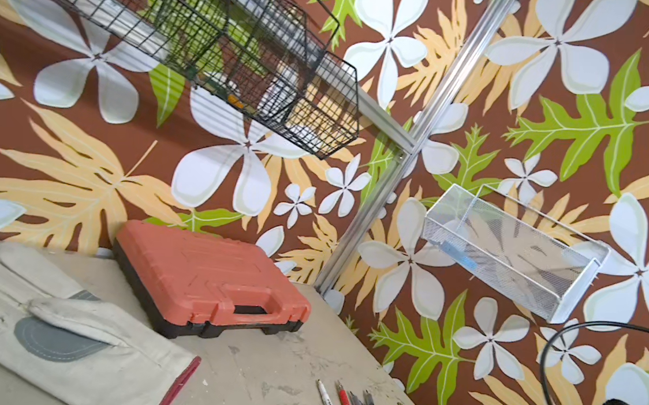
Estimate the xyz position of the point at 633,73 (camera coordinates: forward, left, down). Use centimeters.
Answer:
(67.0, -54.8, -21.1)

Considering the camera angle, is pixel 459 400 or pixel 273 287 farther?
pixel 459 400

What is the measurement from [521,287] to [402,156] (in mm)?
422

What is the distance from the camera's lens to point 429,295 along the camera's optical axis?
0.806 m

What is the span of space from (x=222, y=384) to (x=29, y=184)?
12.76 inches

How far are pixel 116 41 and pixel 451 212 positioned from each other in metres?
0.600

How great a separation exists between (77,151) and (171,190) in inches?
5.14

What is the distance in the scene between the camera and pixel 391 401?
0.652 meters

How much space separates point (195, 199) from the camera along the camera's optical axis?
0.652 metres

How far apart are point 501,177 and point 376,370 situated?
44.1 cm

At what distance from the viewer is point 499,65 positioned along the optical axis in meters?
0.843

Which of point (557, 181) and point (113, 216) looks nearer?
point (113, 216)

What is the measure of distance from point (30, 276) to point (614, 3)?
999 millimetres

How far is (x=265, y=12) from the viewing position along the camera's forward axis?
1.796 ft

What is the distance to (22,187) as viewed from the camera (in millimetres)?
501

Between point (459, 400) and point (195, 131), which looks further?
point (459, 400)

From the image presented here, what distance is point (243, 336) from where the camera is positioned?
0.577m

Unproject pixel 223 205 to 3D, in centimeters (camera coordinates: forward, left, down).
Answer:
(69.0, 17.1, 0.8)

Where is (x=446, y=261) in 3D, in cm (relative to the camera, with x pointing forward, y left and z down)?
(80.0, -26.1, 12.0)

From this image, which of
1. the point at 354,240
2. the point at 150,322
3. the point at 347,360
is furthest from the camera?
the point at 354,240

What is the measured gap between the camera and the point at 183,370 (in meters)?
0.433

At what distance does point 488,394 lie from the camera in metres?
0.681

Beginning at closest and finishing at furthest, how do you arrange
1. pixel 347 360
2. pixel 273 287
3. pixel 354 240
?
pixel 273 287, pixel 347 360, pixel 354 240
